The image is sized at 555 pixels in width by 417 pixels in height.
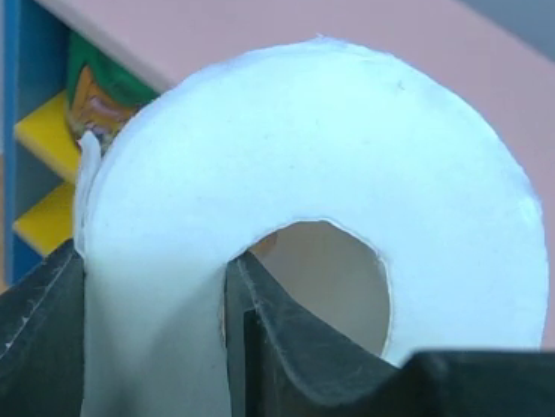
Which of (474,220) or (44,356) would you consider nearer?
(44,356)

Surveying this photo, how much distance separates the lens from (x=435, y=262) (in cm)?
14.3

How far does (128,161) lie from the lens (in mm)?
129

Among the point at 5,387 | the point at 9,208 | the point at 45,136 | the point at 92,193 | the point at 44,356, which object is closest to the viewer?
the point at 5,387

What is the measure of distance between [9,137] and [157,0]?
16.9 centimetres

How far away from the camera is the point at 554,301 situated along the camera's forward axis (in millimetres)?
312

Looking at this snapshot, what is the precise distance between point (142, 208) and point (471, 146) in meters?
0.069

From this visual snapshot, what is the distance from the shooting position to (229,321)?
0.131 metres

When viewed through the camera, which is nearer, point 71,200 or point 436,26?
point 436,26

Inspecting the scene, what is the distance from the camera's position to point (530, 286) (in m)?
0.148

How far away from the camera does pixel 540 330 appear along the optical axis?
0.150 m

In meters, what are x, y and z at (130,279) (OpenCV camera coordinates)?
(-0.031, 0.015, 0.132)

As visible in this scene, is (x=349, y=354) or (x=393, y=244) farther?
(x=393, y=244)

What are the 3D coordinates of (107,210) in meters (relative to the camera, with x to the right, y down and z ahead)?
(-0.035, 0.000, 0.130)

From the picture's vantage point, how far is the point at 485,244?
144 mm

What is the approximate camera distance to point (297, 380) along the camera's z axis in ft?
0.233

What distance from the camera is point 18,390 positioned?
0.273 feet

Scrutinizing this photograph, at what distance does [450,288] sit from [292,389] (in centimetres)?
8.2

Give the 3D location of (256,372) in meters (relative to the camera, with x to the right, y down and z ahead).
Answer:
(-0.003, 0.021, 0.083)

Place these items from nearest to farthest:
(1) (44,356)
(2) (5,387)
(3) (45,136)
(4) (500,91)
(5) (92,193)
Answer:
(2) (5,387) → (1) (44,356) → (5) (92,193) → (4) (500,91) → (3) (45,136)

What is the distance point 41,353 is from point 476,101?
325 millimetres

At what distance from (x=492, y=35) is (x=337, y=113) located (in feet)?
1.049

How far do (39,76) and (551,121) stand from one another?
30.9 cm
